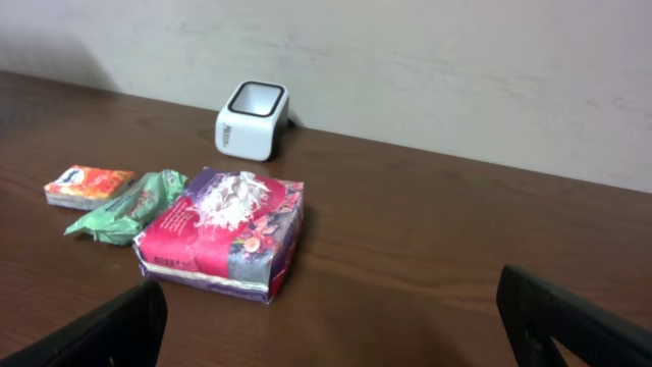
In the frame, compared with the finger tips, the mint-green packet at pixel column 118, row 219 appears higher.
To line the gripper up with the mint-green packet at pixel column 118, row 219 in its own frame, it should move 7.5in to the left and 3.5in down.
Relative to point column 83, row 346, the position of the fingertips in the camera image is higher.
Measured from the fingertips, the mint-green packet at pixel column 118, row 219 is 11.2in away.
